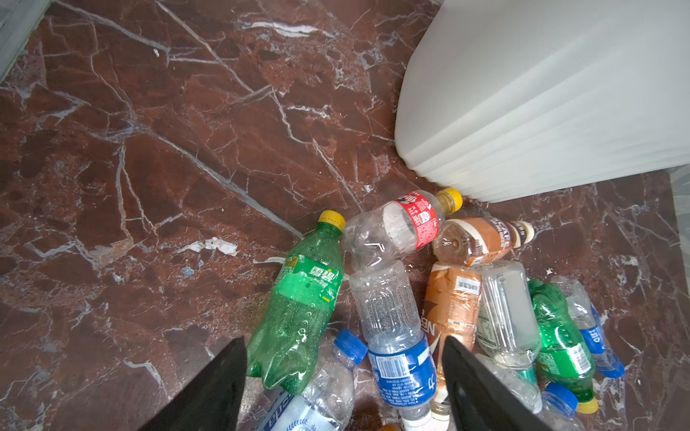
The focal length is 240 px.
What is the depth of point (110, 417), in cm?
20.3
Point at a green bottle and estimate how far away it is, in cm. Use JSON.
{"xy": [284, 343], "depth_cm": 19.9}
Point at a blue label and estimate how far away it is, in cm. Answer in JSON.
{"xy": [403, 371], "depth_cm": 22.6}
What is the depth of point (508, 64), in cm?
16.9
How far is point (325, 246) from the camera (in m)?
0.24
